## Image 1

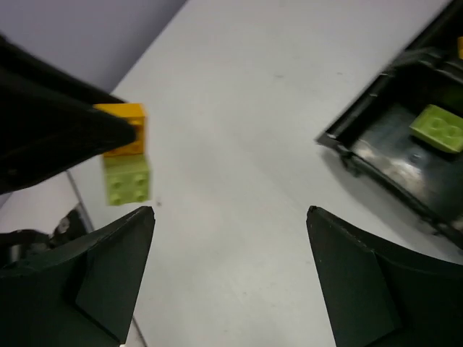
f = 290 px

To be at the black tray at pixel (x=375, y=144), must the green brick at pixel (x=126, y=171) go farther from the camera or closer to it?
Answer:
Farther.
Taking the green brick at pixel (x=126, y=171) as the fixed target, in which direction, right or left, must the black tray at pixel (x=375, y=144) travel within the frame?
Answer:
Left.
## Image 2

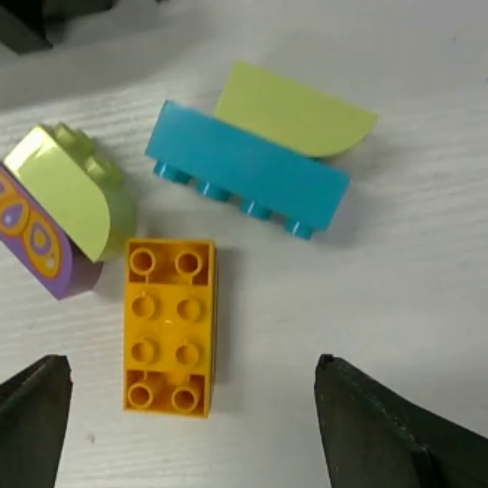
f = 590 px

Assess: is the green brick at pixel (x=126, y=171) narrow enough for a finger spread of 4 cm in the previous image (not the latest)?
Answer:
Yes.
